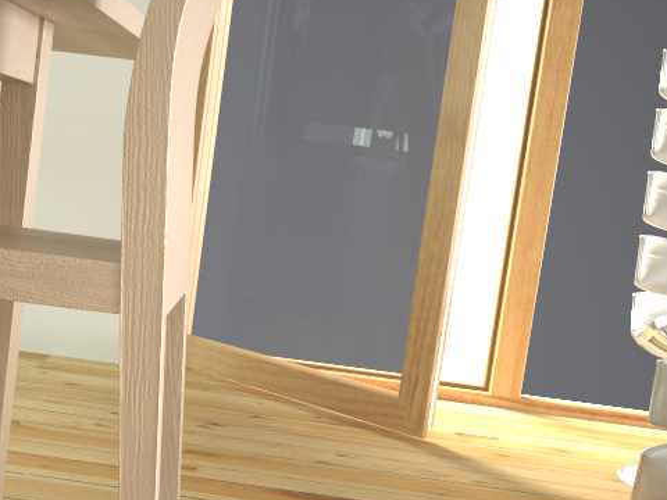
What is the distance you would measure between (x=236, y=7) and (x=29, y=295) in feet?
7.10

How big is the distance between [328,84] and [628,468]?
3.68ft

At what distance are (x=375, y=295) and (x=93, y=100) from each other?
94cm

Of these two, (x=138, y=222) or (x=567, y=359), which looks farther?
(x=567, y=359)

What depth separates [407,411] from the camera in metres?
2.76

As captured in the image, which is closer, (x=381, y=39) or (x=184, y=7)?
(x=184, y=7)

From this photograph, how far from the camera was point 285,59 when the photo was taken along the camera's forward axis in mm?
3105

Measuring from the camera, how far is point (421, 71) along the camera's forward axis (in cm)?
281

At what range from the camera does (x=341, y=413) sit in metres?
2.90

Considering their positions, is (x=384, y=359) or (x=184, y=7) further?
(x=384, y=359)

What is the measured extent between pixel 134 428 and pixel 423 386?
62.9 inches

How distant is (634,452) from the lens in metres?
3.04

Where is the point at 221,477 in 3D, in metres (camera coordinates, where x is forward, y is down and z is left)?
(2.18, 0.41, 0.20)

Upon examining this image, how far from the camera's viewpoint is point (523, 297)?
3407mm

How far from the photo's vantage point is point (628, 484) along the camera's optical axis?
2.64 metres

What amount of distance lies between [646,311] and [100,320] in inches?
54.1

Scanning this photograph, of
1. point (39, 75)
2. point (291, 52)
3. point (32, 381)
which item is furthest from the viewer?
point (291, 52)

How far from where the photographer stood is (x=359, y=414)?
9.38ft

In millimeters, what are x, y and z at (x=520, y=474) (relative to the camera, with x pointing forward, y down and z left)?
(2584, 466, -385)

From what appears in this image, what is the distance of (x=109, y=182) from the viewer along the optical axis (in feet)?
10.6

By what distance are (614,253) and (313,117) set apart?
0.96 meters

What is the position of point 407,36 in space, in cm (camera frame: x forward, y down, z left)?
(285, -48, -16)

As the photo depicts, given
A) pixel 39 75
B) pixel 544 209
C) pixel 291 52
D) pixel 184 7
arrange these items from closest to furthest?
pixel 184 7
pixel 39 75
pixel 291 52
pixel 544 209
